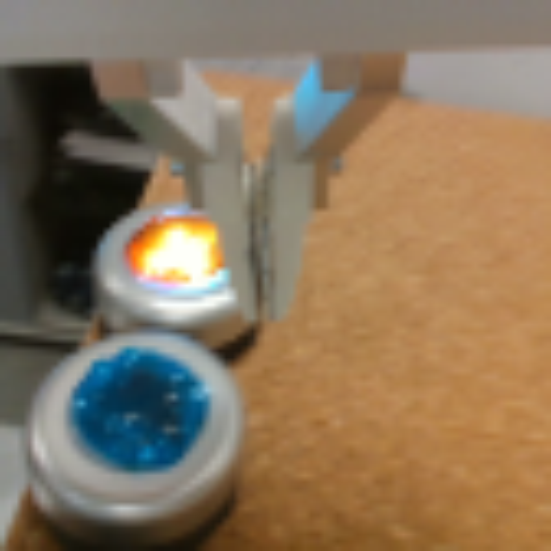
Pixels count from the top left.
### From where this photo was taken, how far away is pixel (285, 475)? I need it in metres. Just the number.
0.254

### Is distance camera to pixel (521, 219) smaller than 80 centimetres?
yes

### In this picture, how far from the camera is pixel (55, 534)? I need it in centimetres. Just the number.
22.8

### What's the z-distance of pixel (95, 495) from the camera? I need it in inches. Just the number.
8.4

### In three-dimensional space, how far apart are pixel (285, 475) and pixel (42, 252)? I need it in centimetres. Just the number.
153.0

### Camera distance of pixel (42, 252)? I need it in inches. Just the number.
65.6

